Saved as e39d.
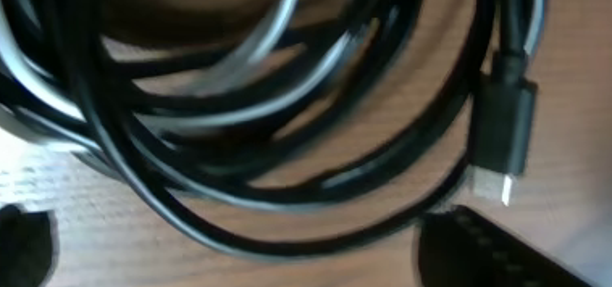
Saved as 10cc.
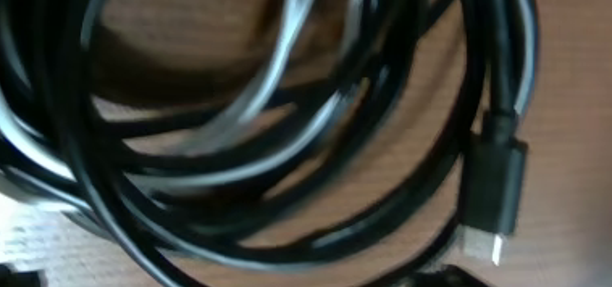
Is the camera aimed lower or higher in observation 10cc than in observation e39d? higher
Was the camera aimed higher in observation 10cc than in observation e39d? yes
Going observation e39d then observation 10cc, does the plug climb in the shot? no
